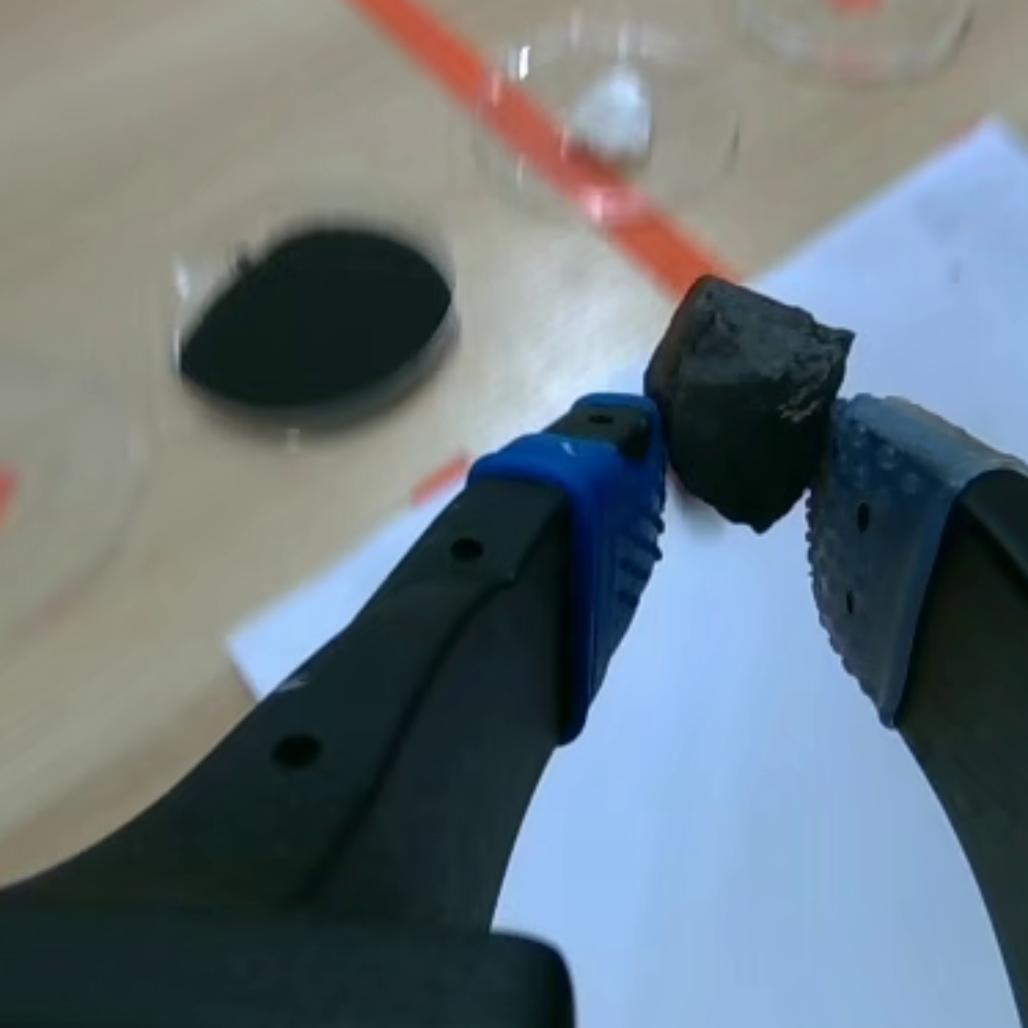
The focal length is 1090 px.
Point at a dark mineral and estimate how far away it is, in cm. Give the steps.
Position in the image: (751, 402)
Edges: (650, 368), (826, 439)
Size in pixels = √((826 − 650)² + (439 − 368)²) = 190 px
Actual size ≈ 2.4 cm
Depth = focal length × actual size ÷ size in pixels = 1090 × 2.4 ÷ 190 = 13.8 cm
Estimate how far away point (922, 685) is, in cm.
12.1
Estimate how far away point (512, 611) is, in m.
0.101
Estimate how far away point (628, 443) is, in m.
0.129
